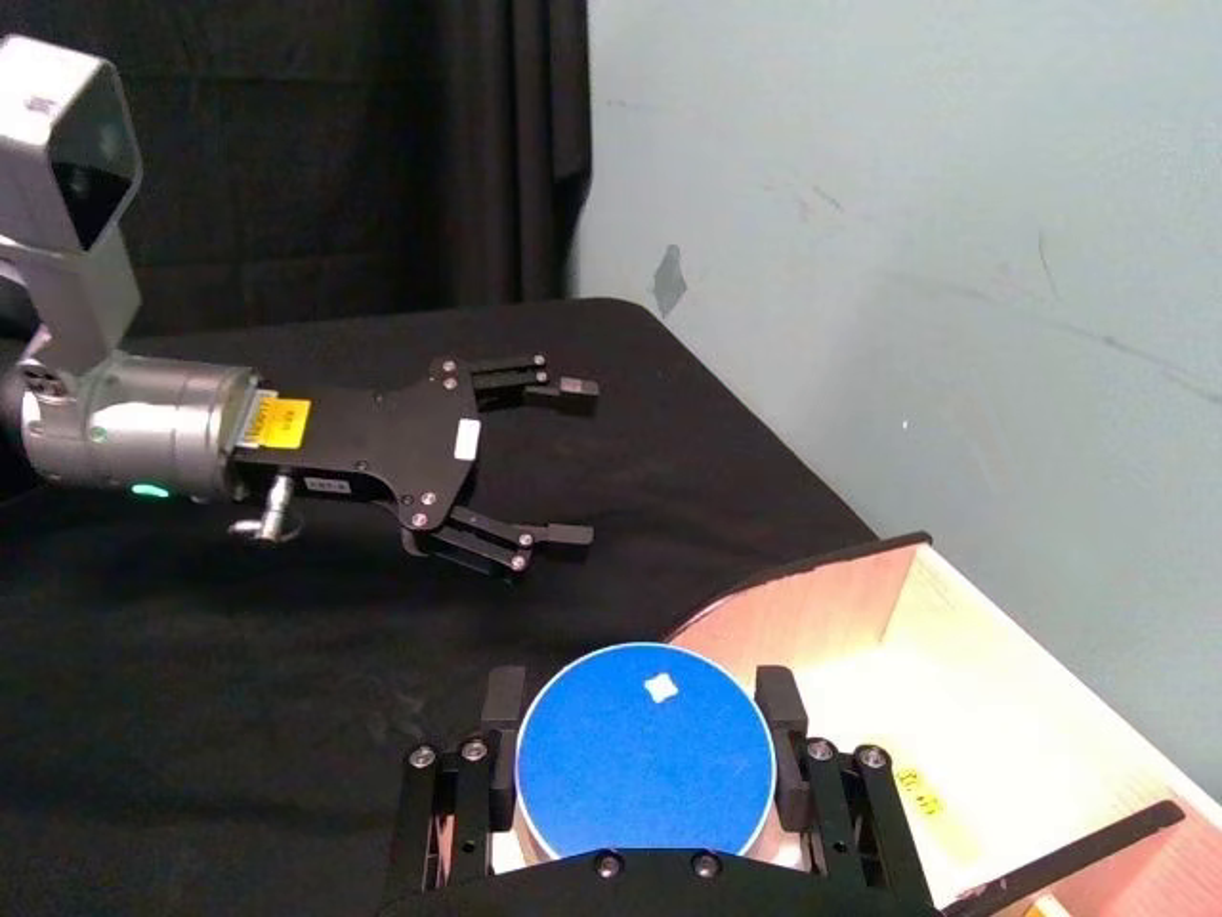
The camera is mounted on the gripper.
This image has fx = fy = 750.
(1) How wide is the yellow label @ (277,428), so I know how far to open the claw?
Solution: approximately 0.021 m
(2) distance from camera to the blue lid?
Solution: approximately 0.139 m
